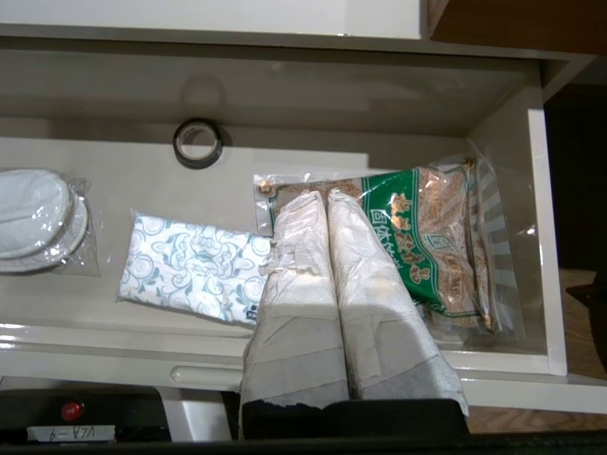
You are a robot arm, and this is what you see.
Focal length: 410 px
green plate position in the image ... no green plate visible
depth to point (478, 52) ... 35 cm
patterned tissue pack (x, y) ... (193, 268)
